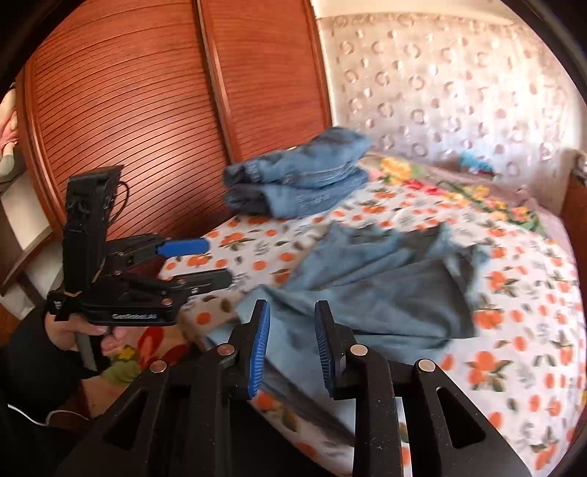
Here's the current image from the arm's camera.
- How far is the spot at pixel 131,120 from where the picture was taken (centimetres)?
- It's 55.1 centimetres away.
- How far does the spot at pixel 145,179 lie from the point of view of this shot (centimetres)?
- The spot at pixel 145,179 sits about 67.4 centimetres away.
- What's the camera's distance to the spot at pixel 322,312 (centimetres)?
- That's 10.3 centimetres.
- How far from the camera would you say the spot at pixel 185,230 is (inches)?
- Roughly 34.1 inches from the viewpoint.
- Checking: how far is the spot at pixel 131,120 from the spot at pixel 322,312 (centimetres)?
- They're about 85.3 centimetres apart.
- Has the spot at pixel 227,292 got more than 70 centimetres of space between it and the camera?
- Nope.
